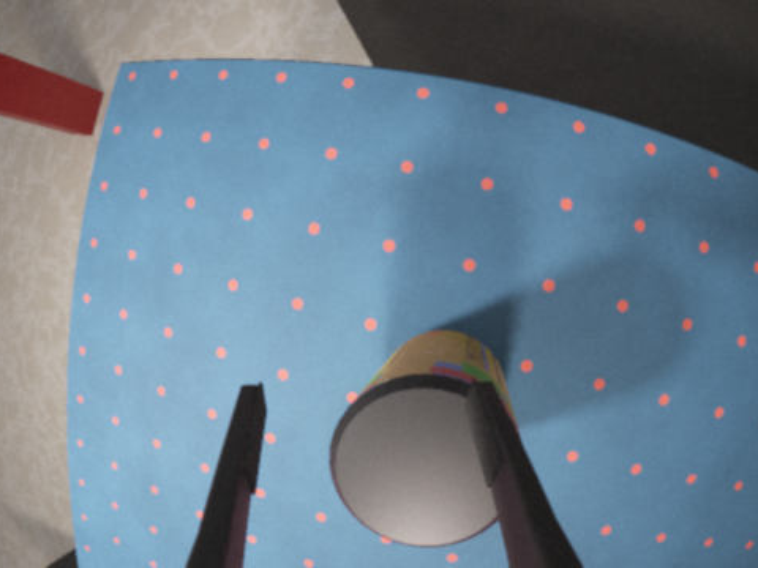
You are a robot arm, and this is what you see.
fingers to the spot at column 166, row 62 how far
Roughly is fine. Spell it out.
twelve inches
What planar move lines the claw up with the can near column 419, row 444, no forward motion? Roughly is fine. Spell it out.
one inch right, one inch down
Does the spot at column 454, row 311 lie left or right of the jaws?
right
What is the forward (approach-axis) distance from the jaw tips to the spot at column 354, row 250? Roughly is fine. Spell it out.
six inches
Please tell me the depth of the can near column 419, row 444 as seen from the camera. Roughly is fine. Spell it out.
six inches
